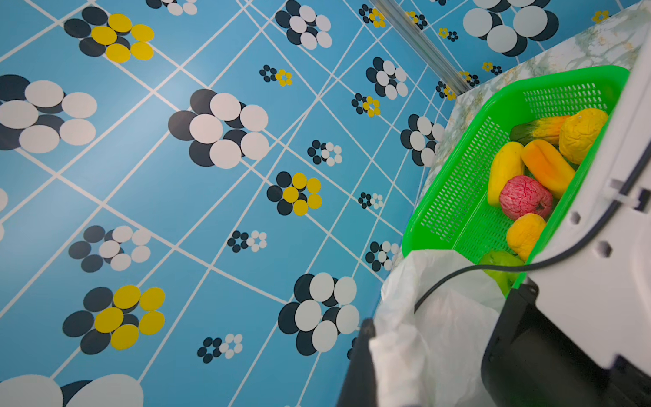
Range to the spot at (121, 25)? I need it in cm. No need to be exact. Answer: 56 cm, roughly.
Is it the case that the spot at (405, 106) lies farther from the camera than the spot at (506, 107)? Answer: yes
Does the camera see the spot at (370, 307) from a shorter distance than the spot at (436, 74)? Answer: yes
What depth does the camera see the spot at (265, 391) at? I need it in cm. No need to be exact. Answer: The depth is 61 cm.
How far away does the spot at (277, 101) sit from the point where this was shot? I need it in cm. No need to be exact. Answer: That's 65 cm.
